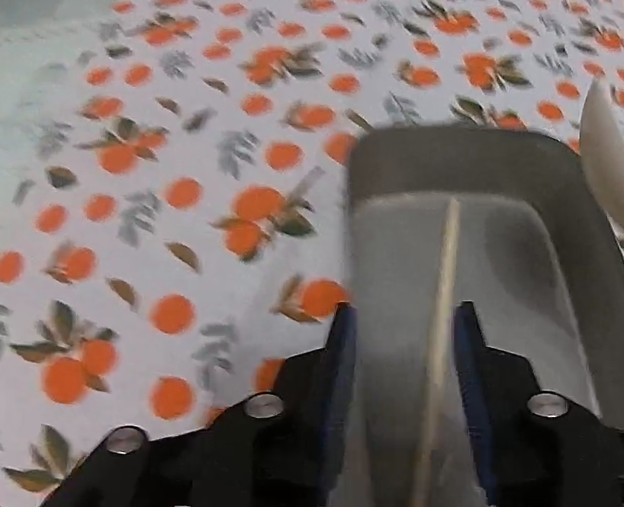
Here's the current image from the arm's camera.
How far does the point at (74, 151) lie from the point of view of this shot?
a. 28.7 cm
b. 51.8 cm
a
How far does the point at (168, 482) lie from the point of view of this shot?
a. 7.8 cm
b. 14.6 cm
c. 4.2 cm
a
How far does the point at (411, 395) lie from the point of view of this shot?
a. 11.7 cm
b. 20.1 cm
b
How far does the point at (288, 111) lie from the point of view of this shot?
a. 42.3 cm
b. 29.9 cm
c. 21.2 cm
b
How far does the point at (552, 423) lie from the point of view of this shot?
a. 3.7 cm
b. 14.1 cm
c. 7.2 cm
c
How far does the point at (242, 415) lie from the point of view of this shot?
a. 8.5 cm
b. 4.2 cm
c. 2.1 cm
a
